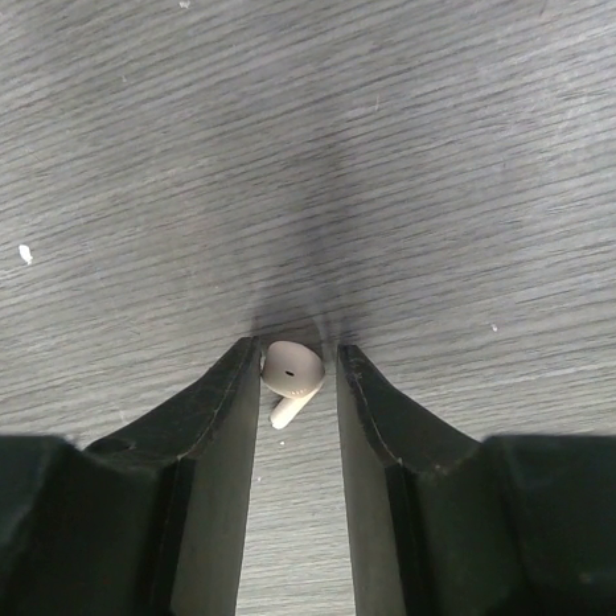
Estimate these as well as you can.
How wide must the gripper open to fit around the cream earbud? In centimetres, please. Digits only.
1.7
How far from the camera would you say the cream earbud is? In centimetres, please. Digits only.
14.8
